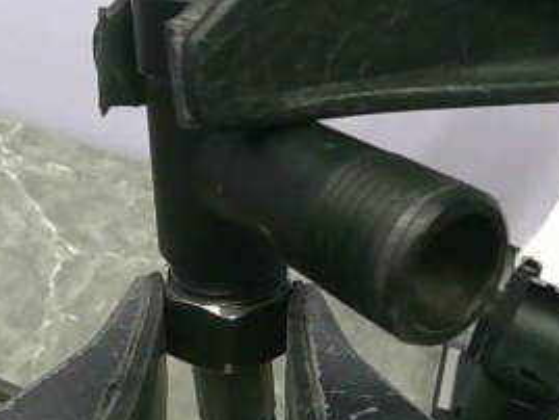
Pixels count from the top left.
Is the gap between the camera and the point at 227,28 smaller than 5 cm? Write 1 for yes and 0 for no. 0
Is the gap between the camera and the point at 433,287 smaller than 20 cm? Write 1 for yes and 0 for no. 1
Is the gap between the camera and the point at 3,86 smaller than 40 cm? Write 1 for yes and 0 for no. 0
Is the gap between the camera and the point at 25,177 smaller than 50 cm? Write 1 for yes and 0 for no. 0
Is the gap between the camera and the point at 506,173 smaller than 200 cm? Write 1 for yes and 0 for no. 1
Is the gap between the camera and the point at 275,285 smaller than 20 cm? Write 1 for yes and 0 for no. 1
